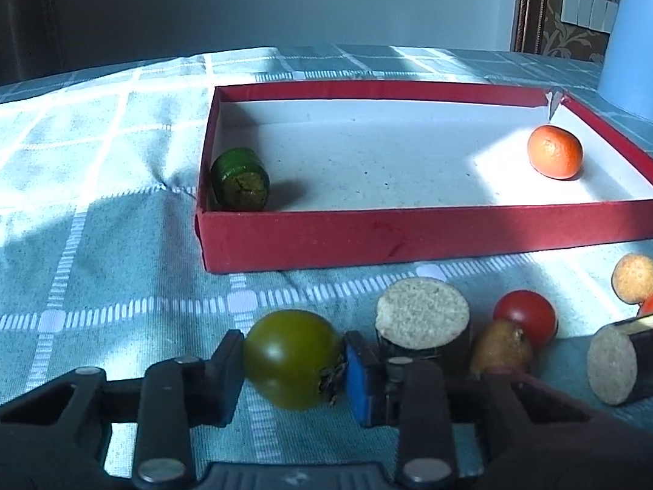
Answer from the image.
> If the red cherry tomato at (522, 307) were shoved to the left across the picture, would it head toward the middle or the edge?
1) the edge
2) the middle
2)
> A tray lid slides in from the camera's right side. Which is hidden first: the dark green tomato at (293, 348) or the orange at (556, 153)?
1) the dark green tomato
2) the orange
2)
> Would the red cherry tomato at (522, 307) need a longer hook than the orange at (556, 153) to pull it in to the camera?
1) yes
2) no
2)
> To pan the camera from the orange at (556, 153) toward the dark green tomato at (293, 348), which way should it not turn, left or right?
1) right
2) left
1)
